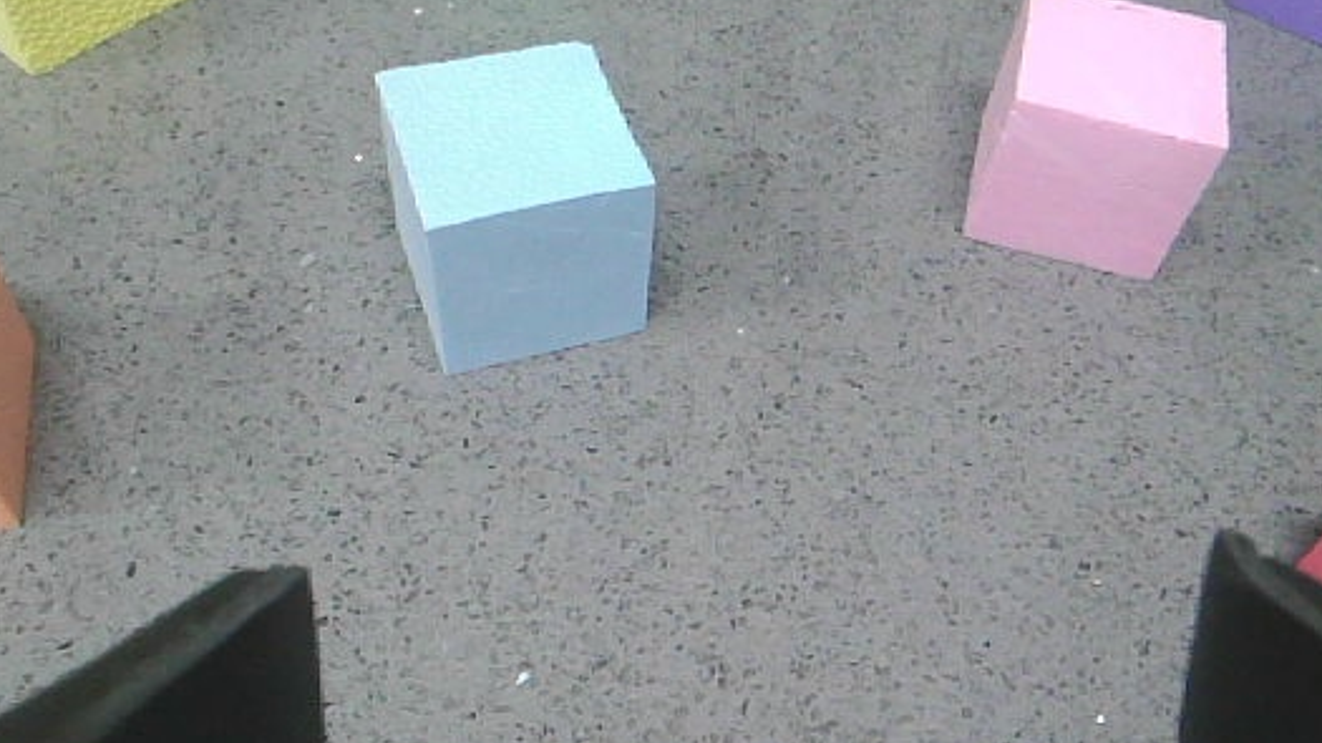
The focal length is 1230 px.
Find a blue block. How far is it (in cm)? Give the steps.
Position in the image: (525, 185)
Opposite edges: (492, 57), (559, 349)
Size in pixels = sqrt((559 - 492)^2 + (349 - 57)^2) = 300 px
Actual size: about 8.2 cm
Depth = focal length * actual size / size in pixels = 1230 * 8.2 / 300 = 33.6 cm
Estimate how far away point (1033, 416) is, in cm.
36.0
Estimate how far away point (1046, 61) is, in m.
0.36
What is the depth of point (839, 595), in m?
0.32
